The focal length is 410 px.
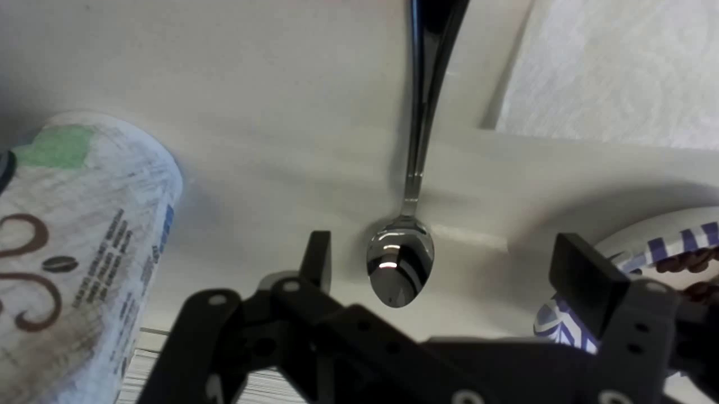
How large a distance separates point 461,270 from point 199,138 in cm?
15.4

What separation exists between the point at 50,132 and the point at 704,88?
0.24 m

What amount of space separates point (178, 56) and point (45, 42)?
0.04 m

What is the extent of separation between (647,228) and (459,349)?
0.14 metres

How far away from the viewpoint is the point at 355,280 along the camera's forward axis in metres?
0.24

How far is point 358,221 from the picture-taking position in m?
0.21

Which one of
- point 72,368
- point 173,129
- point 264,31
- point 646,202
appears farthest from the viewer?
point 646,202

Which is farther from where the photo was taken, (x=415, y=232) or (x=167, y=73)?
(x=415, y=232)

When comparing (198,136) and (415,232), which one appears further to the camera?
(415,232)

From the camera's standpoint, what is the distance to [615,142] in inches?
6.65

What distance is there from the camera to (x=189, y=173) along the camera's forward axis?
0.608 ft

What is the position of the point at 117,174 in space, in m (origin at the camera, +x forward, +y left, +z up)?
(0.147, 0.087, 0.010)

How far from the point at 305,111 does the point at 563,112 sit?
0.10m

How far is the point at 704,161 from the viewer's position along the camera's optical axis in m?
0.17

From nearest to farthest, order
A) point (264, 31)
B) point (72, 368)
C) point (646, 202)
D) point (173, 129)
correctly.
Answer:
point (72, 368) → point (264, 31) → point (173, 129) → point (646, 202)

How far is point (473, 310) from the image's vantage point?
26.5 cm

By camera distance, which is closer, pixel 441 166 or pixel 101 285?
pixel 101 285

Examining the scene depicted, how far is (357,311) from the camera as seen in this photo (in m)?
0.10

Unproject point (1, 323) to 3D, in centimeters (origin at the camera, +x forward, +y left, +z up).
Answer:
(9.9, 8.6, -2.9)

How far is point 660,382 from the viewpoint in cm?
7.3

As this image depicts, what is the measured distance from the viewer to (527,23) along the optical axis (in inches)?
5.30

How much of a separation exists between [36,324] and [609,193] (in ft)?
0.71

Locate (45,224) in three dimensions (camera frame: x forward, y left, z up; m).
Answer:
(0.120, 0.092, -0.006)
